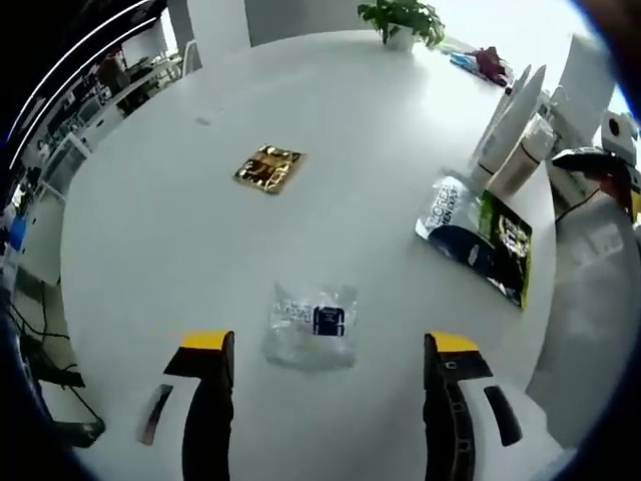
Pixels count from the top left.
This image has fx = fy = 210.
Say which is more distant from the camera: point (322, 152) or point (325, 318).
point (322, 152)
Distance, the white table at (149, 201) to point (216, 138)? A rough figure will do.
134 mm
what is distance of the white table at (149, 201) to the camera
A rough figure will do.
211 mm
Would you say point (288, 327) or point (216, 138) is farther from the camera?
point (216, 138)
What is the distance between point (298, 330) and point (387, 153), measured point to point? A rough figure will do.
211 mm
